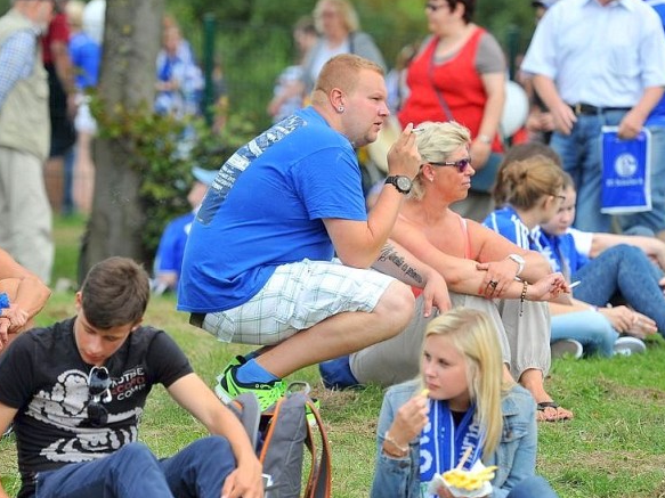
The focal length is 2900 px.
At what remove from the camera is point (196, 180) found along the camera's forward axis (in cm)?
2205

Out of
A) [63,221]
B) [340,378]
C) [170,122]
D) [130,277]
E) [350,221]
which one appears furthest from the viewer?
[63,221]

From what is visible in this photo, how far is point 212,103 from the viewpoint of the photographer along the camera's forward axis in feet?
92.6

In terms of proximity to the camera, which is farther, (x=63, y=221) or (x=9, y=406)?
(x=63, y=221)

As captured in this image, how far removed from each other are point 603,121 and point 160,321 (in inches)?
118

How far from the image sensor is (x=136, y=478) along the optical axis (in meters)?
8.45

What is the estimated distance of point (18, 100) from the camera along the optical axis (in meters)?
19.9

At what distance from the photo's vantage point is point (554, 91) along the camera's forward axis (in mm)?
18136

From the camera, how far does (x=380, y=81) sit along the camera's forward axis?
12.1 m

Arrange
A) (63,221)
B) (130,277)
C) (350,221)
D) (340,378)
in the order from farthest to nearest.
(63,221), (340,378), (350,221), (130,277)

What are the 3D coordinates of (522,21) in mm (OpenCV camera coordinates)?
(4247, -5086, 64679)

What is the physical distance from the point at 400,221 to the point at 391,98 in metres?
16.7

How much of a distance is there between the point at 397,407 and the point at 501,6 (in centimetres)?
5995

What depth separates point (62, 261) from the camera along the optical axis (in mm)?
25982

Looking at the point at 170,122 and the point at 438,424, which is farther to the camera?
the point at 170,122

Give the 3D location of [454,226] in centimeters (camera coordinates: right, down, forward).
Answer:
(56, -10, 1326)

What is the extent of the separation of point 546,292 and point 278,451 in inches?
137

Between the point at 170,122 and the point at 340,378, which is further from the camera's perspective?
the point at 170,122

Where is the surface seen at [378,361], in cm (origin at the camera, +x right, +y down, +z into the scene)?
(21, 52, 1326)

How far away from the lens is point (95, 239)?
22250 millimetres

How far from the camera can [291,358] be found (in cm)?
1199

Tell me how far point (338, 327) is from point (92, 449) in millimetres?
2770

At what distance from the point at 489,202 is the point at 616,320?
456cm
